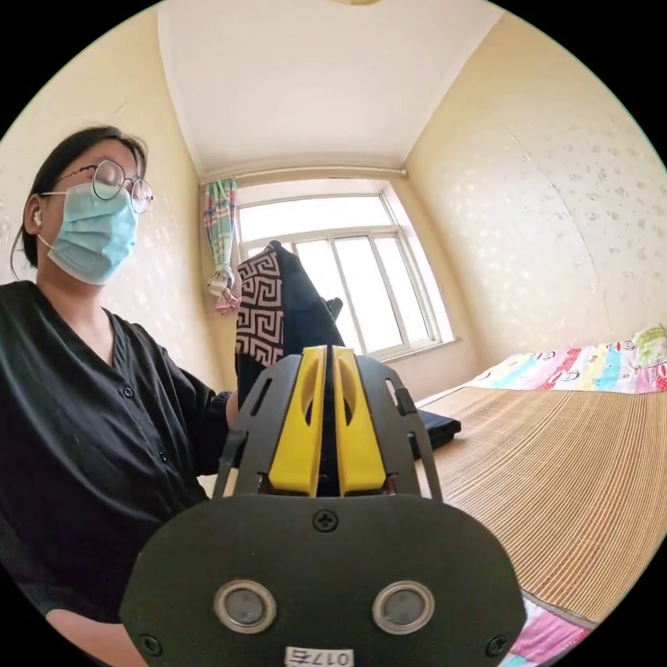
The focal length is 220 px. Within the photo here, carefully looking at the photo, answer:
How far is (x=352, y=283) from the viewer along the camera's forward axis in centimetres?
205.4

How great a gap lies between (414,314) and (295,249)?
1342 millimetres

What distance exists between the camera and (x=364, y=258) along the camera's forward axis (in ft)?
7.07

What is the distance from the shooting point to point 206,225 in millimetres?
1570

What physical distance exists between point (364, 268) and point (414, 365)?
1.05m

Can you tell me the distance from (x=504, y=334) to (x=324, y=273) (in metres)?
1.74

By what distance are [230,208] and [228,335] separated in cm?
111.7

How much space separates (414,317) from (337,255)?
981 millimetres

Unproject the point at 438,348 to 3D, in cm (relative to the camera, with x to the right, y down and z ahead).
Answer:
(95.9, 12.4, 184.8)

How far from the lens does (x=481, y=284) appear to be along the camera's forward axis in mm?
1752

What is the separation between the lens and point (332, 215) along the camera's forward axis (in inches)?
86.95

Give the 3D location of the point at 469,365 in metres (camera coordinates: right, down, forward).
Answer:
(1.313, 0.278, 1.857)

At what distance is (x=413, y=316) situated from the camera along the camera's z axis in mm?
2141

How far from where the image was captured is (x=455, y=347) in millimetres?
1877

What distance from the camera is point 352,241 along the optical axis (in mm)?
2180

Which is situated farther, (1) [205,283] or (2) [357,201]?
(2) [357,201]

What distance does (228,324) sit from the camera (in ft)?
5.05

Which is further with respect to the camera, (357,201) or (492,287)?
(357,201)

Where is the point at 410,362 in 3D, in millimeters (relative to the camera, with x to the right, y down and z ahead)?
(662, 234, 1778)

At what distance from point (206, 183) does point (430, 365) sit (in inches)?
107.44
